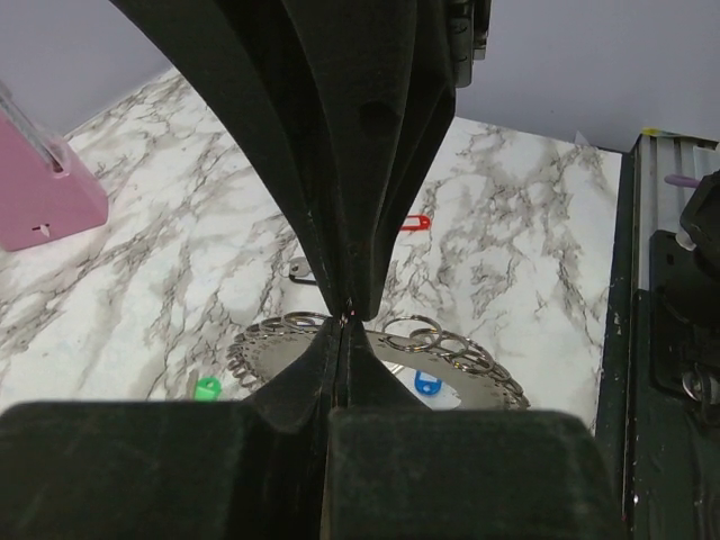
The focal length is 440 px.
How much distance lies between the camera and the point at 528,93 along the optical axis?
2.046 feet

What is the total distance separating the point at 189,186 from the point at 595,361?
479 millimetres

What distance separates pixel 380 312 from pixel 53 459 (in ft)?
1.270

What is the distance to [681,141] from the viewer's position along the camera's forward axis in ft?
1.938

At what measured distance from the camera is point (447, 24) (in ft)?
0.336

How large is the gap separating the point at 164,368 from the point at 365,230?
32.5cm

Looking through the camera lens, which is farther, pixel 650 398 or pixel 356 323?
pixel 650 398

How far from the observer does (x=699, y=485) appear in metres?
0.318

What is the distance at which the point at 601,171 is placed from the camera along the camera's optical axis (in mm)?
554

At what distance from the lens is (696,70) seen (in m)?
0.532

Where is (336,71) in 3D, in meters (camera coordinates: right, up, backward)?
(-0.005, 0.037, -0.079)

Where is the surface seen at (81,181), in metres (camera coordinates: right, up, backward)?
(-0.300, 0.100, -0.464)

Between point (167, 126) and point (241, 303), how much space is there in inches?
13.69

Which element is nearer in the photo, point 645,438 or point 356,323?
point 356,323

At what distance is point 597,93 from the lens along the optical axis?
23.29 inches

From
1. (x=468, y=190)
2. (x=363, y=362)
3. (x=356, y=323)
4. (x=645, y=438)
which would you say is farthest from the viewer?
(x=468, y=190)

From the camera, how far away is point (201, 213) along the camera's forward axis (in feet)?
1.650
